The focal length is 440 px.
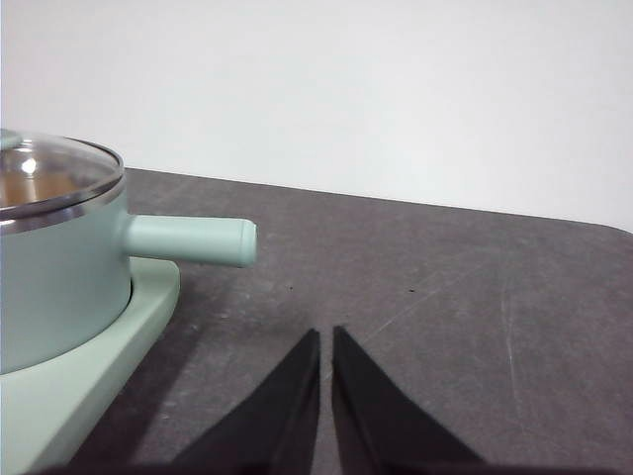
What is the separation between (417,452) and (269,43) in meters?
0.68

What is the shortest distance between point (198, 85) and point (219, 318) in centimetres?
44.3

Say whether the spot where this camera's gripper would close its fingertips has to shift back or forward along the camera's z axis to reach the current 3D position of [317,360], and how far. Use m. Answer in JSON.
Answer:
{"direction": "back", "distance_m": 0.018}

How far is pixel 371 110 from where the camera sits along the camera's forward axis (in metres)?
0.69

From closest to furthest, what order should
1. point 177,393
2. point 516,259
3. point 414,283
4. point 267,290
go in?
point 177,393 → point 267,290 → point 414,283 → point 516,259

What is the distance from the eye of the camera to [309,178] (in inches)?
29.23

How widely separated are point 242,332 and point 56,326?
6.22 inches

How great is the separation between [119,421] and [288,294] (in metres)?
0.19

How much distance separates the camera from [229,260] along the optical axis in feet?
0.92

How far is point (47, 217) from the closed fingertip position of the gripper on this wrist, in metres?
0.18

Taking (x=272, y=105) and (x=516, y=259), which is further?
(x=272, y=105)

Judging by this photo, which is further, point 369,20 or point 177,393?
point 369,20

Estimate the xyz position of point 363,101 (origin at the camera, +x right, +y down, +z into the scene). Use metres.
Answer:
(0.060, -0.207, 0.687)

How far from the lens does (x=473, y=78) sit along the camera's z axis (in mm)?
663

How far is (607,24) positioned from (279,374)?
738 millimetres

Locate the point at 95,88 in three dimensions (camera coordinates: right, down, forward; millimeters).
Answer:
(-363, -234, 712)

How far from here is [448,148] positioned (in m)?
0.70

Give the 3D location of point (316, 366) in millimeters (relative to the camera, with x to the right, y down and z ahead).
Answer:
(-2, 30, 103)

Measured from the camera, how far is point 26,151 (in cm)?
28.6

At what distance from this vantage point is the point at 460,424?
1.023ft

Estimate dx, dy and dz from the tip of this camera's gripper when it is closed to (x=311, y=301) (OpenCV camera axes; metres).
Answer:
(-0.014, 0.034, 0.313)

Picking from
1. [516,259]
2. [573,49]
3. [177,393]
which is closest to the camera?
[177,393]

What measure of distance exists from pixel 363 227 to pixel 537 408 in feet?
1.11

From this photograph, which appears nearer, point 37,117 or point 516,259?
point 516,259

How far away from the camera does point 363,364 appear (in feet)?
0.32

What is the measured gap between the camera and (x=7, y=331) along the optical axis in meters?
0.23

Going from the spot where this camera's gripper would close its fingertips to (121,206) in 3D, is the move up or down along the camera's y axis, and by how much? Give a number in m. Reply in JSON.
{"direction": "up", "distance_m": 0.048}
